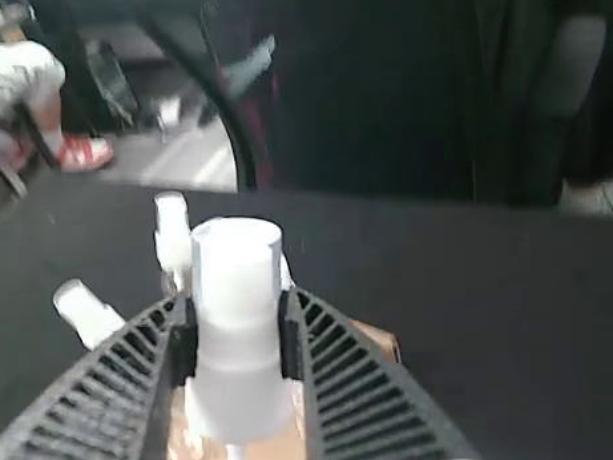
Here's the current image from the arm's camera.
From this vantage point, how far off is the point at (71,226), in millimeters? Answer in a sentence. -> Along the camera's viewing axis, the point at (71,226) is 578 millimetres out.
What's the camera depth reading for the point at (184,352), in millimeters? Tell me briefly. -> The depth of the point at (184,352) is 126 millimetres.
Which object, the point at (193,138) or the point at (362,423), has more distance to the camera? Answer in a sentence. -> Comparing how far the point at (193,138) and the point at (362,423) are from the camera, the farther is the point at (193,138).
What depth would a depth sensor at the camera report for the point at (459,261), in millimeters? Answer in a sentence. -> By my estimate, the point at (459,261) is 428 millimetres from the camera.
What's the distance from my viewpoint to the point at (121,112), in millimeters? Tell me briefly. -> The point at (121,112) sits 2178 millimetres from the camera.
